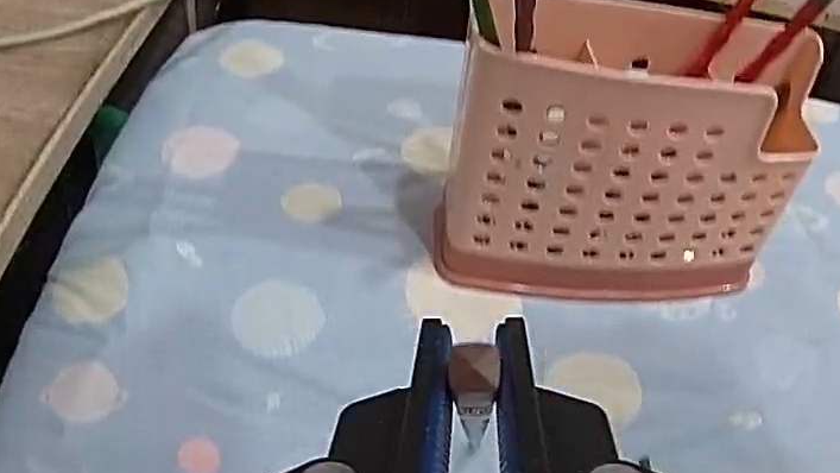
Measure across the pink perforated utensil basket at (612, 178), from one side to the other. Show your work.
Physical size: about 15.7 cm
Edge pixels: (611, 298), (653, 5)
Apparent size = sqrt((653 - 611)^2 + (298 - 5)^2) = 296 px
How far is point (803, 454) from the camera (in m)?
0.325
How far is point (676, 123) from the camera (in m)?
0.314
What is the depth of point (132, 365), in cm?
31.0
